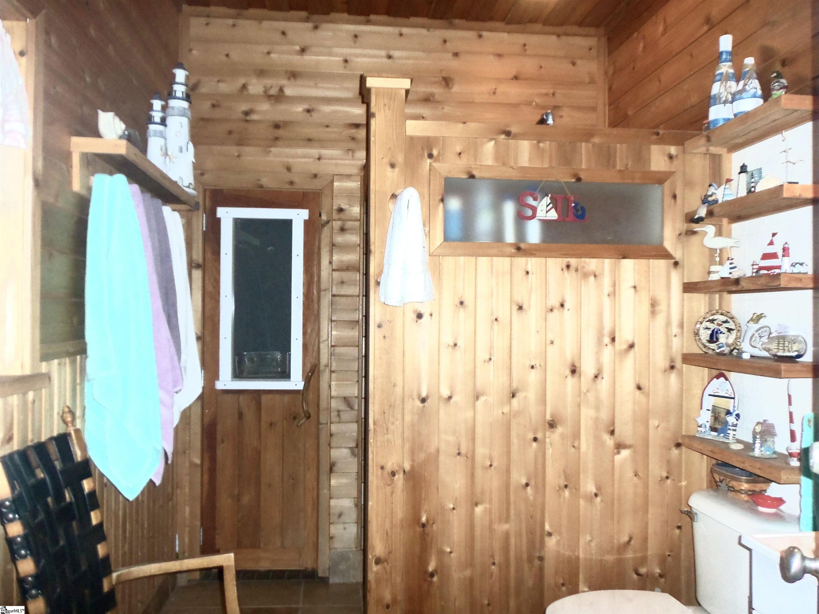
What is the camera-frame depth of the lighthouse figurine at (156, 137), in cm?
259.2
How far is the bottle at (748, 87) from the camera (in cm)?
218.8
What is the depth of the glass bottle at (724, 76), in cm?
232.1
